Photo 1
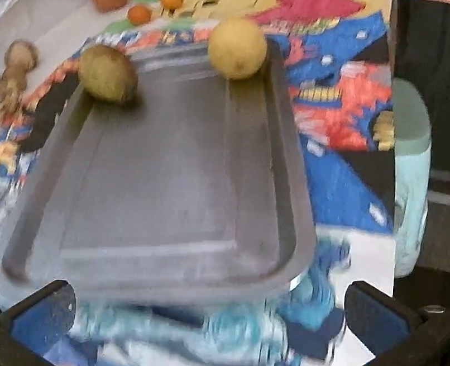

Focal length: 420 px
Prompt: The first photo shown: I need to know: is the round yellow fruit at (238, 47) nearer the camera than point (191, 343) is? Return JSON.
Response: {"estimate": false}

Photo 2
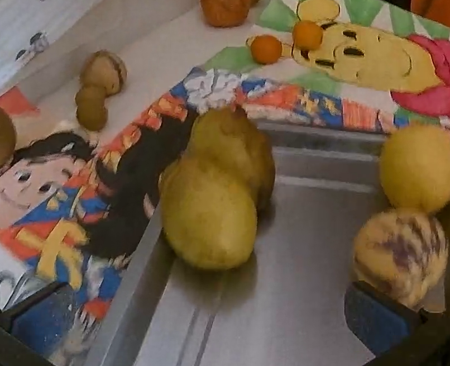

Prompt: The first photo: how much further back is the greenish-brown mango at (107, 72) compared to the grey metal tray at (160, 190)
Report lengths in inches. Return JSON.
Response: {"estimate_in": 2.8}

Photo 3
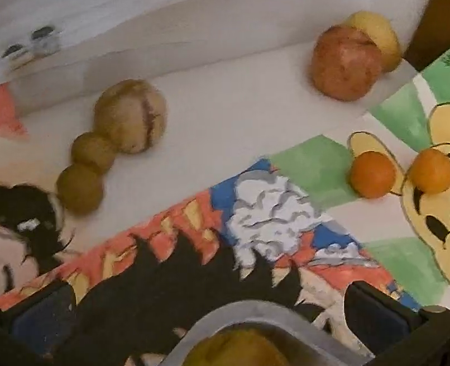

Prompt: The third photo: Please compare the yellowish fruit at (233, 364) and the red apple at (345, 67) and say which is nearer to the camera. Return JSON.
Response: {"estimate": "yellowish fruit"}

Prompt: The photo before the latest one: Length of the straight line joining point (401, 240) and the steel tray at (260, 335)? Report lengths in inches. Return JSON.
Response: {"estimate_in": 3.5}

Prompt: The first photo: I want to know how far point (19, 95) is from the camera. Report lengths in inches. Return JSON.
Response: {"estimate_in": 17.4}

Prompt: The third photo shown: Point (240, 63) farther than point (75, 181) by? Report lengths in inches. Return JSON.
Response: {"estimate_in": 5.3}

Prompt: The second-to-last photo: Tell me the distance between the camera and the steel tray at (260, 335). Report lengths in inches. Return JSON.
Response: {"estimate_in": 8.5}

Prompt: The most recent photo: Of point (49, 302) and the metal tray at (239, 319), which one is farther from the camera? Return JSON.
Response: {"estimate": "metal tray at (239, 319)"}

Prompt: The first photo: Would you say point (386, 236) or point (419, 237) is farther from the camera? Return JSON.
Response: {"estimate": "point (419, 237)"}

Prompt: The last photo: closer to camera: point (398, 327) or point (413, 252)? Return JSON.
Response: {"estimate": "point (398, 327)"}

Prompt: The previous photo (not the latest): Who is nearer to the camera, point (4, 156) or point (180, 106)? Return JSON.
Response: {"estimate": "point (4, 156)"}

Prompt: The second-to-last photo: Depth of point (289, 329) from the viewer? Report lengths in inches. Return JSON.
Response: {"estimate_in": 8.5}

